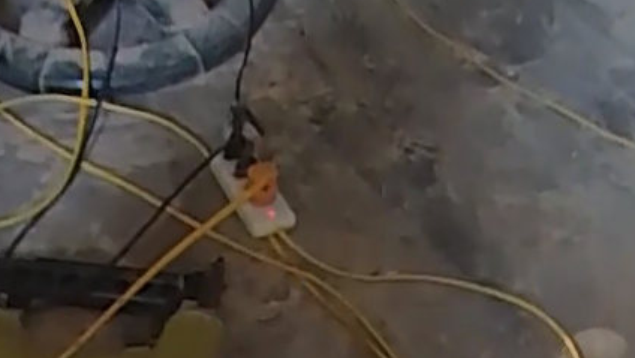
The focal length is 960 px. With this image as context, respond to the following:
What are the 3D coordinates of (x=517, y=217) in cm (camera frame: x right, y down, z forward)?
(25.1, 4.9, 119.9)

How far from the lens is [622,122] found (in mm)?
1271

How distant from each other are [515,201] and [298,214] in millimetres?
275

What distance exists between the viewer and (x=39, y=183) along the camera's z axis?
1.211 meters

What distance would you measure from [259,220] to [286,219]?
0.106 ft

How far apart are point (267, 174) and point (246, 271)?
11.8 centimetres

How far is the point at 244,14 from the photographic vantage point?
1304 mm

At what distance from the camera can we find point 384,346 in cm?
104.6

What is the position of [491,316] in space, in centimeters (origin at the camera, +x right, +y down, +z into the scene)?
(19.8, 15.7, 108.3)

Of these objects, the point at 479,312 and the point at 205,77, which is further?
the point at 205,77

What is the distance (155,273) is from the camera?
1078 millimetres

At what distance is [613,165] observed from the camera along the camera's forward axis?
4.111ft

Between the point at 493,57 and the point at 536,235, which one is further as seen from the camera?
the point at 493,57

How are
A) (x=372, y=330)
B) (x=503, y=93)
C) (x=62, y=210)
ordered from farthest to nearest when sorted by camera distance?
(x=503, y=93) > (x=62, y=210) > (x=372, y=330)

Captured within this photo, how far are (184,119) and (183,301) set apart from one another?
1.003 ft

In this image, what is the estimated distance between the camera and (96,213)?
1170 mm

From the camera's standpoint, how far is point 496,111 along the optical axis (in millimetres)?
1308

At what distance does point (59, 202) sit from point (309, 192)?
304 millimetres

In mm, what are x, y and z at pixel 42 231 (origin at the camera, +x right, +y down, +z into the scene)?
(-325, 62, 1157)

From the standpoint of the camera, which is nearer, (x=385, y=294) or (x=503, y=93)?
(x=385, y=294)

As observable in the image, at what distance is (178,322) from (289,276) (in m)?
0.153

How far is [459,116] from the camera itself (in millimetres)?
1342

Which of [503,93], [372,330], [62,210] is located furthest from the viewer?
[503,93]
